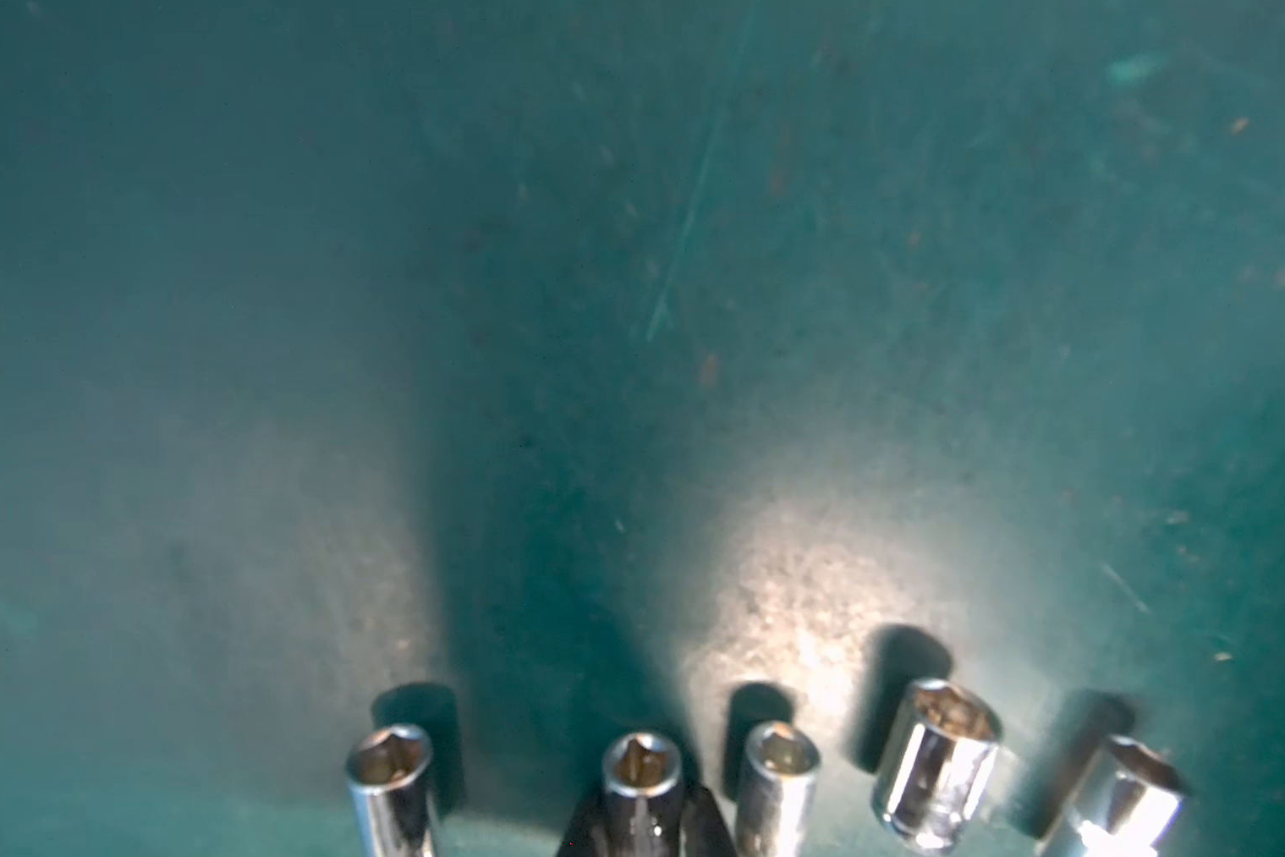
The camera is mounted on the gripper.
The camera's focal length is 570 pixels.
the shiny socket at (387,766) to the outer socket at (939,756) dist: 7.9 cm
